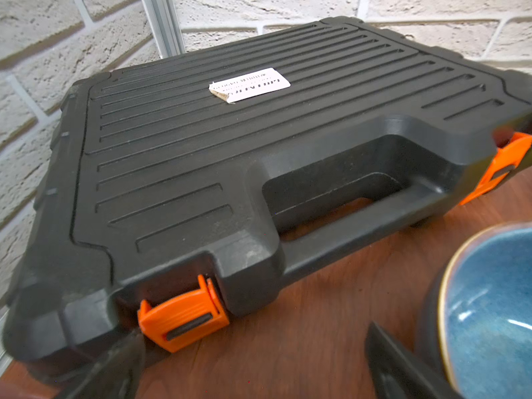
[request] What forward distance along the approach axis separates the fingertips from the blue ceramic bowl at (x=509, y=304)? (in m)
[reply] 0.034 meters more.
[request] What side-to-side motion aligns the claw with the blue ceramic bowl? (in m)
[reply] Just about 0.154 meters right.
